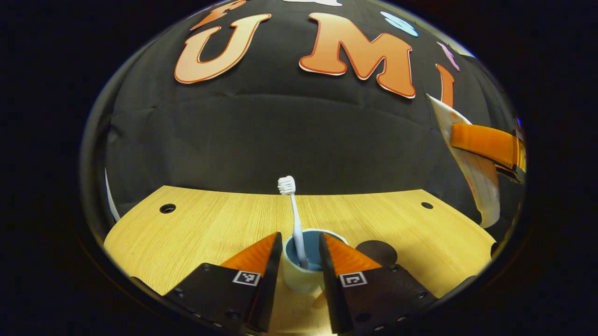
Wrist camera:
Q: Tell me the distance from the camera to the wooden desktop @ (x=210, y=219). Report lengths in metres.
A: 0.300
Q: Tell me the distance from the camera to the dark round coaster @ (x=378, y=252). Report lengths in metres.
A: 0.230
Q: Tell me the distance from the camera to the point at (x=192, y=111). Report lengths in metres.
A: 0.311
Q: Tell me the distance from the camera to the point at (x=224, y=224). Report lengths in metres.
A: 0.296
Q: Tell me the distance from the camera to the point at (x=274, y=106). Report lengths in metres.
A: 0.340
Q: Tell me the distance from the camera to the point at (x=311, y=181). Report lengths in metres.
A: 0.449
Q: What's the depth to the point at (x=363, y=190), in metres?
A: 0.486
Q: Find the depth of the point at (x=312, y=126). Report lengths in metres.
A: 0.374
